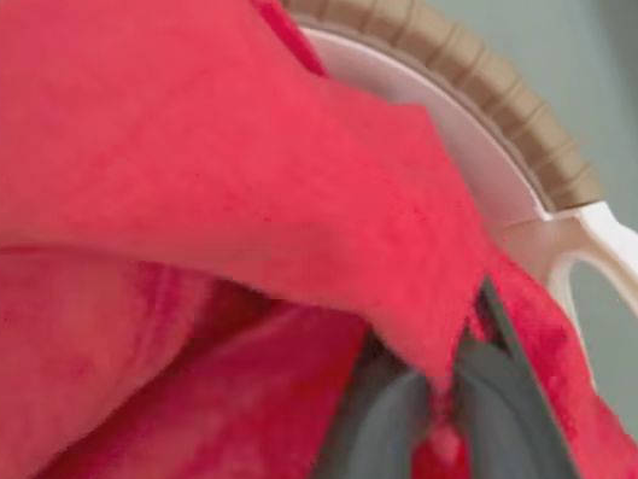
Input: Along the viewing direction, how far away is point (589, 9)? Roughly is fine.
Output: approx. 13 inches
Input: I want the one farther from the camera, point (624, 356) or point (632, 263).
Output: point (624, 356)
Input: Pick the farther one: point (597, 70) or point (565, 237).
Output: point (597, 70)
